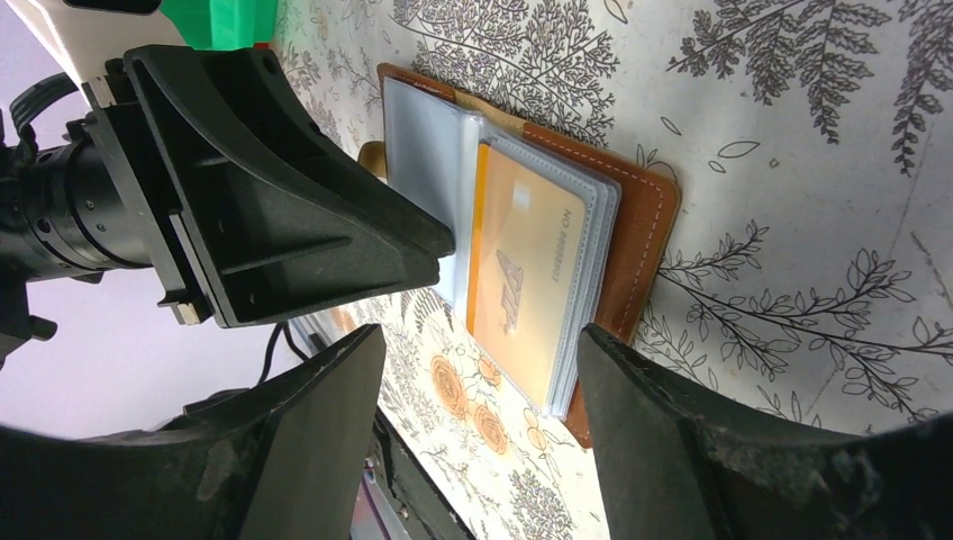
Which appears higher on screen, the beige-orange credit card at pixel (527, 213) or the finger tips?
the beige-orange credit card at pixel (527, 213)
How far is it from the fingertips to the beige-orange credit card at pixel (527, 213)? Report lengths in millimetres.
43 millimetres
